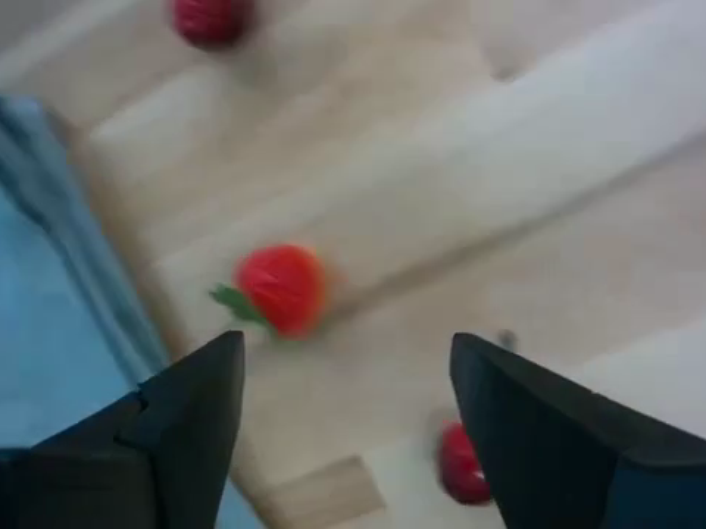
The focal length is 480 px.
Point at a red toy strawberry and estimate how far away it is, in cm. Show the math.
Location: (205, 27)
Edges: (174, 24), (247, 24)
Size in the image = 247 - 174 = 73 px
Real size ≈ 1.9 cm
Depth = focal length × real size / size in the image = 480 × 1.9 / 73 = 12.5 cm
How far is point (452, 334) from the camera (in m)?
0.148
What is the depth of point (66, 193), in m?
0.134
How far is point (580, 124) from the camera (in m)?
0.131
